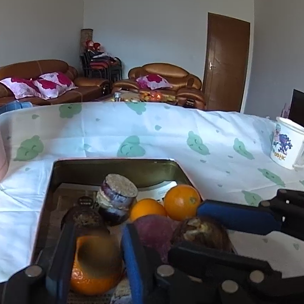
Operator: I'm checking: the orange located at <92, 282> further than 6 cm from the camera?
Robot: Yes.
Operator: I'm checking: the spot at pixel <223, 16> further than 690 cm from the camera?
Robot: No.
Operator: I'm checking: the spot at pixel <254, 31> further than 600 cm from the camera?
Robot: No.
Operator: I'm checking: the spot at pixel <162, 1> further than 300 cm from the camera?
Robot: Yes.
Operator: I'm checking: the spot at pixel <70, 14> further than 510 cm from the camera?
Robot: No.
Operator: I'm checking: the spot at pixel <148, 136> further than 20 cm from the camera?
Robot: Yes.
